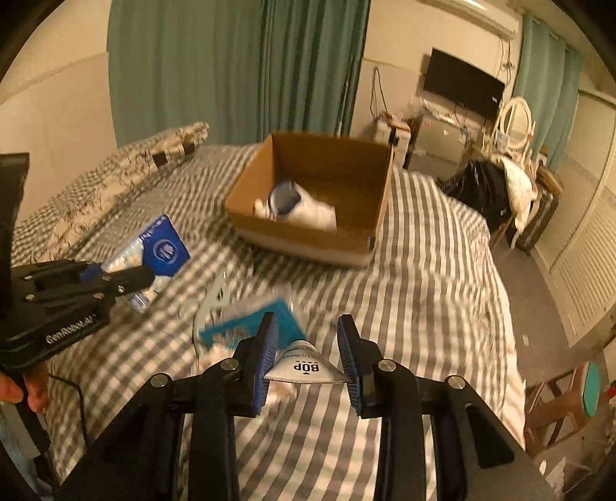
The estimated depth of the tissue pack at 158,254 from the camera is 16.1 cm.
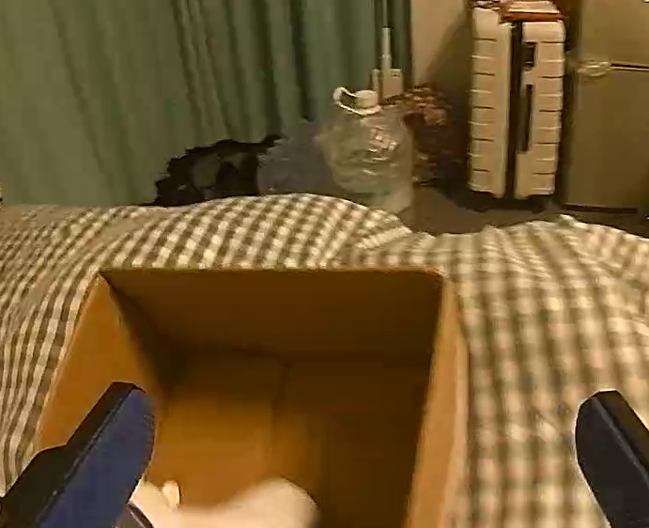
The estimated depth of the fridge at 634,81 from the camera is 144.8 cm.
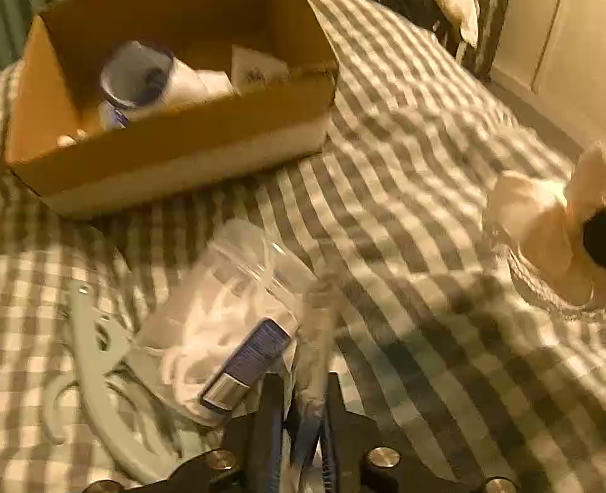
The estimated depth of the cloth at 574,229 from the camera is 10.1 cm.
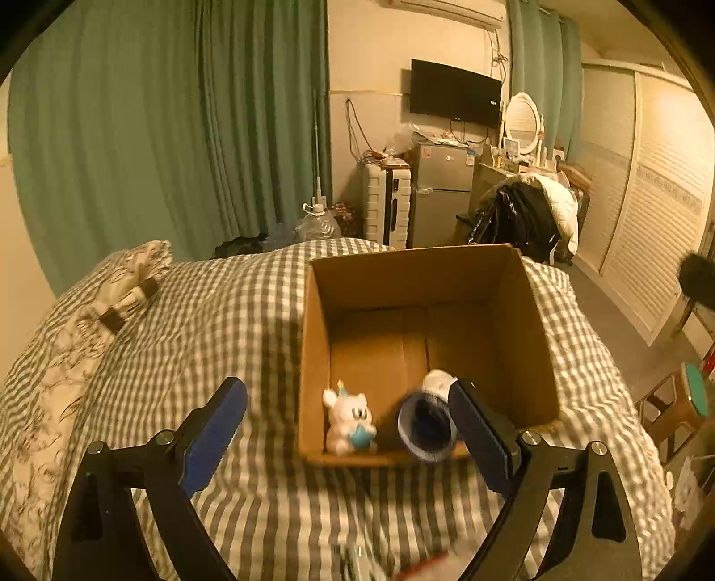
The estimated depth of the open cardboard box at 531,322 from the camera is 21.4 cm.
